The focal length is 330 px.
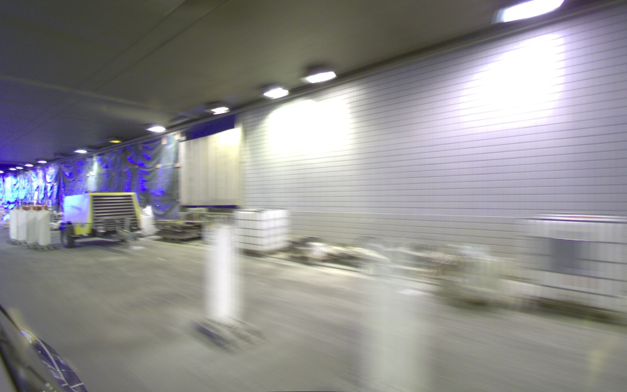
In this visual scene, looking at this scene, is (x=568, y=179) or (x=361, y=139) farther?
(x=361, y=139)

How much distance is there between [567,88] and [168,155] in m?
13.2

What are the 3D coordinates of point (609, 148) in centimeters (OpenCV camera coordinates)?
(449, -67, 486)

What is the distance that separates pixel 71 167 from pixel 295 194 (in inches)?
799

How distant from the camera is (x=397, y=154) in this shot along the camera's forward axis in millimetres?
7138

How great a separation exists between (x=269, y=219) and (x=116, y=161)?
12965mm

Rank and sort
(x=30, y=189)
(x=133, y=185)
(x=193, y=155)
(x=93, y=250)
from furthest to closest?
(x=30, y=189)
(x=133, y=185)
(x=193, y=155)
(x=93, y=250)

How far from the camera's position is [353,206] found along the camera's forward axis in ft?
25.9

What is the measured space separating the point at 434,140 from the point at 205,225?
826 centimetres

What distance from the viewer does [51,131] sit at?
1407cm

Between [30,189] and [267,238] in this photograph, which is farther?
[30,189]

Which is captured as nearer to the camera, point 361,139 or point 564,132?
point 564,132

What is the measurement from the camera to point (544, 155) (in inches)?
212

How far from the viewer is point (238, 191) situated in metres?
10.7

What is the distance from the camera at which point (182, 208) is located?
43.4ft

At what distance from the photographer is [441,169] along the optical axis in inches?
255

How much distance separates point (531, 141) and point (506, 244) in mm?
1744

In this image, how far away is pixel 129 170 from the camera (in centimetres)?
1619

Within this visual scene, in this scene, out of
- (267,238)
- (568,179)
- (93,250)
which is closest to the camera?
(568,179)

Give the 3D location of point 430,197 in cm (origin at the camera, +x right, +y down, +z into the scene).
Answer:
(248, 5, 664)

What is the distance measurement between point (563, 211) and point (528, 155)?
1.19 meters

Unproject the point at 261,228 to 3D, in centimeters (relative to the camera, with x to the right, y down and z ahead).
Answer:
(-120, 82, 824)

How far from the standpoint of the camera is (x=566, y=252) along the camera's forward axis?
3949 mm
